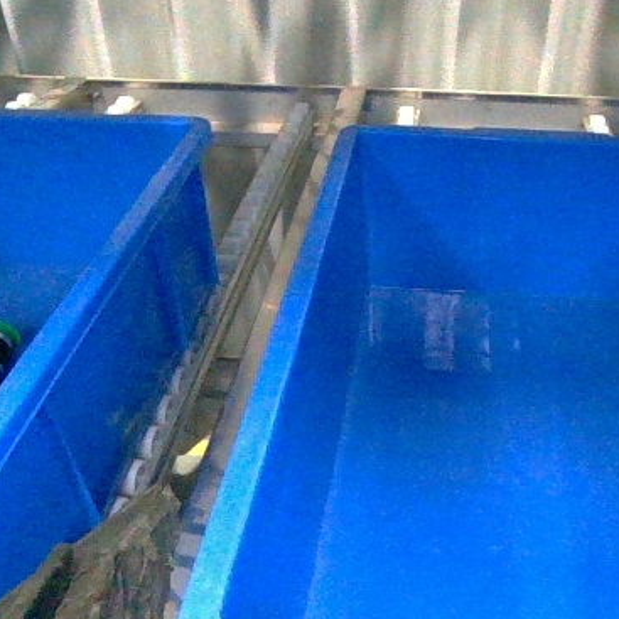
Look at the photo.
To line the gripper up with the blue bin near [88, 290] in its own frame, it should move 8 inches to the left and 4 inches down.
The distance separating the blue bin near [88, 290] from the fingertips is 15 inches.
